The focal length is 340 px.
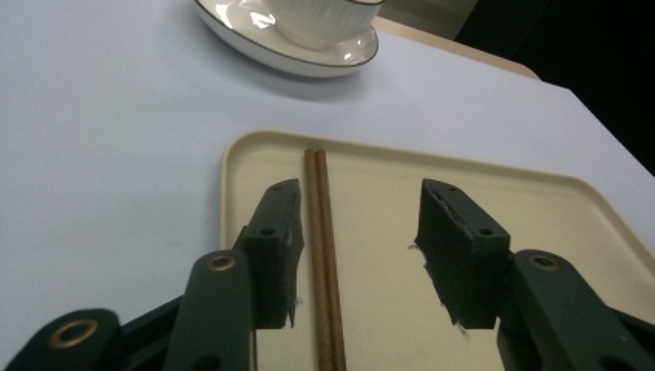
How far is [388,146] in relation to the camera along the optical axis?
255 mm

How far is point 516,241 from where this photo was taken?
0.858 feet

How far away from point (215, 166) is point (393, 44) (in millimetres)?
308

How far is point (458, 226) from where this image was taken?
0.079 meters

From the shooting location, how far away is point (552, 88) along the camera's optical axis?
54.9 cm

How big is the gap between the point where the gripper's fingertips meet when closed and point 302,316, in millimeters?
79

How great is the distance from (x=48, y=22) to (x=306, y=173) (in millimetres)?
201

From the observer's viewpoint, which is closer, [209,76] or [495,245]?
[495,245]

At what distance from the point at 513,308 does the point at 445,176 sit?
21.9cm

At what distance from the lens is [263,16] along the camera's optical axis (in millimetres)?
323

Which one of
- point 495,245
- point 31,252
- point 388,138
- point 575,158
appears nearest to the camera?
point 495,245

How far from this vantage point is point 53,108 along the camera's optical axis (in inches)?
7.23

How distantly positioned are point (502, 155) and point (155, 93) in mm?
323

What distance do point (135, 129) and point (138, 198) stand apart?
0.050m

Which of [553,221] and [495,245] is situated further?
[553,221]

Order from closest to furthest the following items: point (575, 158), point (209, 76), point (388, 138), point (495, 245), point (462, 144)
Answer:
1. point (495, 245)
2. point (209, 76)
3. point (388, 138)
4. point (462, 144)
5. point (575, 158)

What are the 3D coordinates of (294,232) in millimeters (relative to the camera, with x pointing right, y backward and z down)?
(-8, -88, 13)

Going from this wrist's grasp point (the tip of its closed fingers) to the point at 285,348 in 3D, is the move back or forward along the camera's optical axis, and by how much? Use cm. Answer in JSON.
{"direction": "forward", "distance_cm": 3.7}

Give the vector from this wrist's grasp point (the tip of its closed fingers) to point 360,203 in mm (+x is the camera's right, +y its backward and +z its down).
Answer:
(12, -110, 6)

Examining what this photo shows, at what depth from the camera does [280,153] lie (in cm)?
22.1

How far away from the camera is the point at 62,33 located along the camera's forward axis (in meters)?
0.221

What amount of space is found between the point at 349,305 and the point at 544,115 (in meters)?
0.438

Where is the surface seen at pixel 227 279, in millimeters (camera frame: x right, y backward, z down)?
(-20, -66, 19)

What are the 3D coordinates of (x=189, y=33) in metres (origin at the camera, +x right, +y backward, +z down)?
(-0.113, -0.274, -0.125)

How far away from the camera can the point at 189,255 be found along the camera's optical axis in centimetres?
16.2

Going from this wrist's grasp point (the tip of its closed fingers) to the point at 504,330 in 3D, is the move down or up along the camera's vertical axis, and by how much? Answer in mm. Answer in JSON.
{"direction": "down", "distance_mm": 24}

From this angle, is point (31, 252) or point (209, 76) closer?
point (31, 252)
